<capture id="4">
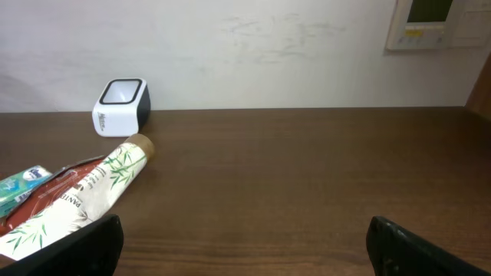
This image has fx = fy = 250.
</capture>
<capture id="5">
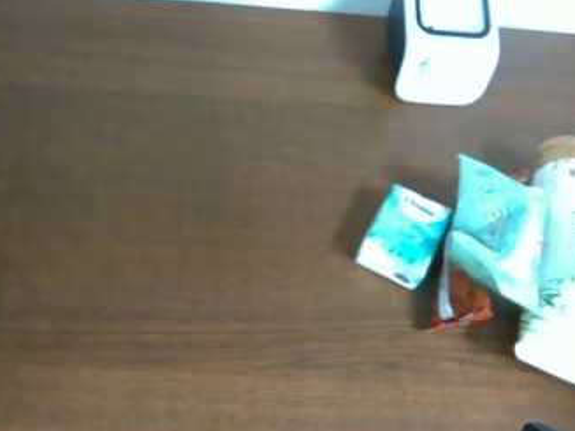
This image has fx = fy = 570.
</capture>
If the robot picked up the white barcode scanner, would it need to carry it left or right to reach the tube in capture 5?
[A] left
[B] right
[B]
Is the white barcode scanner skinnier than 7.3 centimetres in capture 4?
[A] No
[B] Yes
[A]
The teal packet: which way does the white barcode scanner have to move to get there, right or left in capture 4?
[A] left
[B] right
[A]
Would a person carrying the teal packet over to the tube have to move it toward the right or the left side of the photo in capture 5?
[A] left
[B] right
[B]
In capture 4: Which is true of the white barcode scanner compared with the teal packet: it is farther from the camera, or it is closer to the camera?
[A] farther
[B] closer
[A]
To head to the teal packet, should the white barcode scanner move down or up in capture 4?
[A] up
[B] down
[B]
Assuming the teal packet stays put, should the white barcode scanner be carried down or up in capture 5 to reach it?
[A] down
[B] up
[A]
